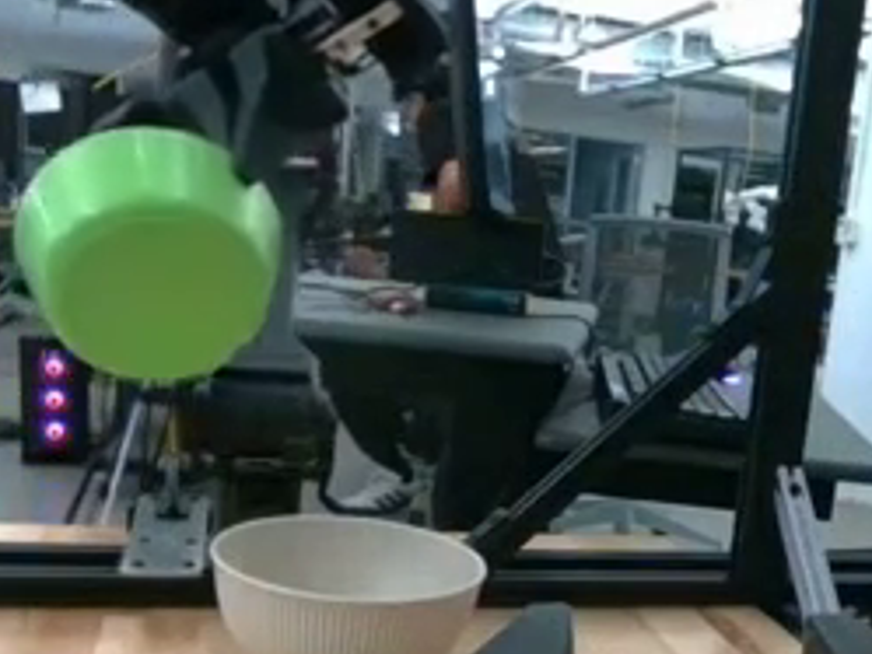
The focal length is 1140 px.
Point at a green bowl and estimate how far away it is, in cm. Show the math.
Pixel: (145, 225)
Edges: (55, 158), (243, 346)
Size in pixels = √((243 - 55)² + (346 - 158)²) = 266 px
Real size ≈ 11.2 cm
Depth = focal length · real size / size in pixels = 1140 · 11.2 / 266 = 48.0 cm
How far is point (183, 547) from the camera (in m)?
0.775
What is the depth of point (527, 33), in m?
4.492
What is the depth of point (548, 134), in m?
4.552
